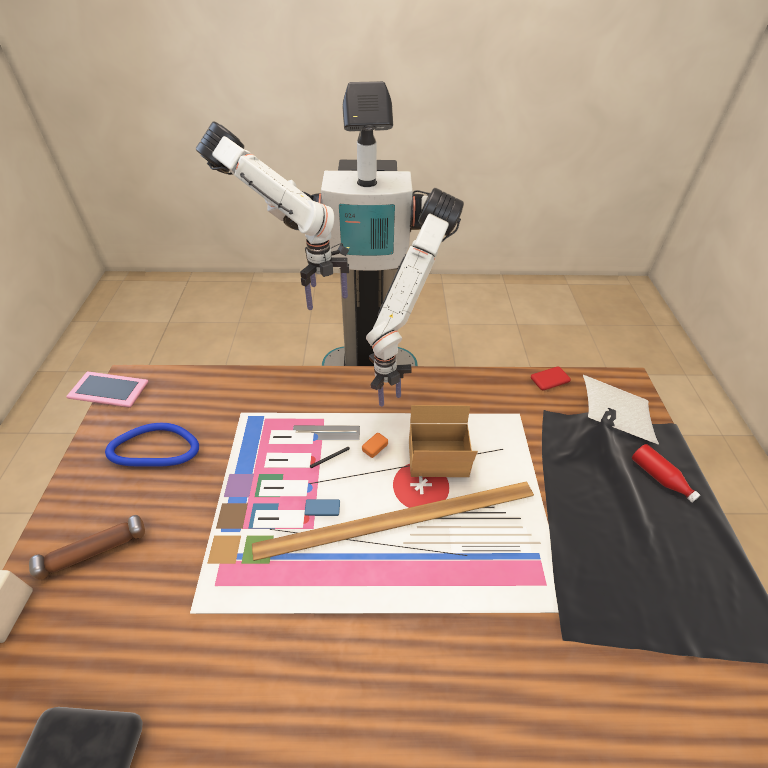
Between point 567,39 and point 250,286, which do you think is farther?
point 250,286

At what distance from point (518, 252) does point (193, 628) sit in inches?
120.31

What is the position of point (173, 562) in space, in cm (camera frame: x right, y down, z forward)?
(-56.1, 47.6, 130.6)

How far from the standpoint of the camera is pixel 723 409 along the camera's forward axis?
2698 mm

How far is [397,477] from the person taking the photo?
1.49 meters

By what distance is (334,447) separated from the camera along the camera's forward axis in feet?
5.14

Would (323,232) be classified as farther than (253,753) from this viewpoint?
Yes

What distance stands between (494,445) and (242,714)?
3.249ft

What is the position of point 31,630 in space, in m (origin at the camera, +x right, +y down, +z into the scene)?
(-0.853, 0.597, 1.186)

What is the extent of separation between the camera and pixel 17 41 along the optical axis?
2525mm

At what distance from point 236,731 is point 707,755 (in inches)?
39.48

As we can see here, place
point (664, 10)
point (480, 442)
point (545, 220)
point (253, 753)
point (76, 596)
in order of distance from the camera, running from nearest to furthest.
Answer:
point (253, 753) < point (76, 596) < point (480, 442) < point (664, 10) < point (545, 220)

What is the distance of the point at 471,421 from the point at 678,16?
2450 mm

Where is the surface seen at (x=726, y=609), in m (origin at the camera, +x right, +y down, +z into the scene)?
(0.869, 0.572, 1.243)

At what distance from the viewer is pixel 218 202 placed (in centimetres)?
315.9

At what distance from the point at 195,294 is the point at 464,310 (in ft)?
6.01

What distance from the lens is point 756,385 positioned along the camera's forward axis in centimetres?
255.9

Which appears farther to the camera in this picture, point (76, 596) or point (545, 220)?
point (545, 220)

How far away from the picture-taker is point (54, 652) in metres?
1.15

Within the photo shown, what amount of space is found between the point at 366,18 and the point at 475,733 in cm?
296.6

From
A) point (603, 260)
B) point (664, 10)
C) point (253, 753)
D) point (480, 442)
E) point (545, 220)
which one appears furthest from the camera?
point (603, 260)

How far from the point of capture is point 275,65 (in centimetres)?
261.0

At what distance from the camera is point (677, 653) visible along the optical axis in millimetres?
1170
